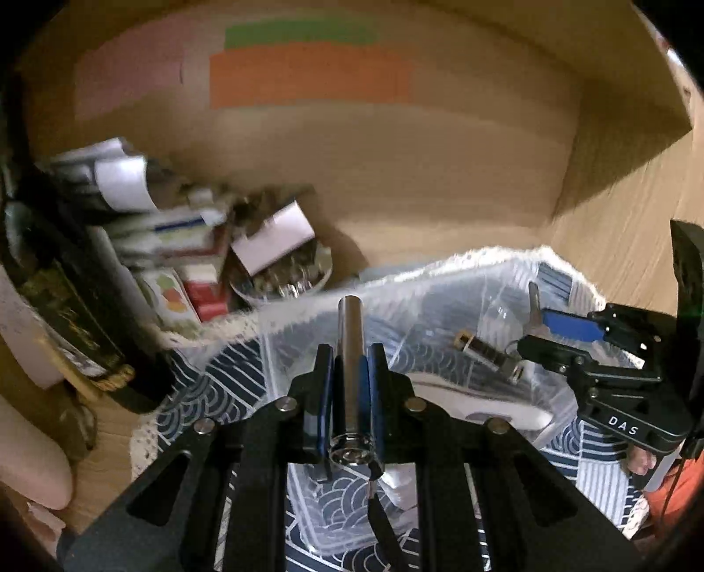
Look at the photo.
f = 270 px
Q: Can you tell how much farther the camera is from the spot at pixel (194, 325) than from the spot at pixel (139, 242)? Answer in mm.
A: Approximately 67 mm.
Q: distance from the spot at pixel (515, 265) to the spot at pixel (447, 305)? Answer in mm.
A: Around 140 mm.
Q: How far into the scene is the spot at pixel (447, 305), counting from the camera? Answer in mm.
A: 294 mm or so.
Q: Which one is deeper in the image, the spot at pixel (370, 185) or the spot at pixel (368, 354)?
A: The spot at pixel (370, 185) is the more distant one.
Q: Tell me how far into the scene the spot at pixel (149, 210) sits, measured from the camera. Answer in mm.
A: 158 mm, roughly.
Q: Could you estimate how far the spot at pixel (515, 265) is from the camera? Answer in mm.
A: Depth: 334 mm.
